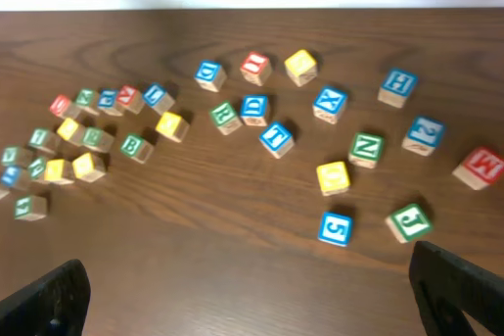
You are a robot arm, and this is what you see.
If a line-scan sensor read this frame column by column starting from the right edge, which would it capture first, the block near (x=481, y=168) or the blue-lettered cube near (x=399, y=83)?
the block
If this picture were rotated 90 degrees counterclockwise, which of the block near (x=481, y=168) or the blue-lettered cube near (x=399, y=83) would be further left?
the blue-lettered cube
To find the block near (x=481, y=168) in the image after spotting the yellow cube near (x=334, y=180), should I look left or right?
right
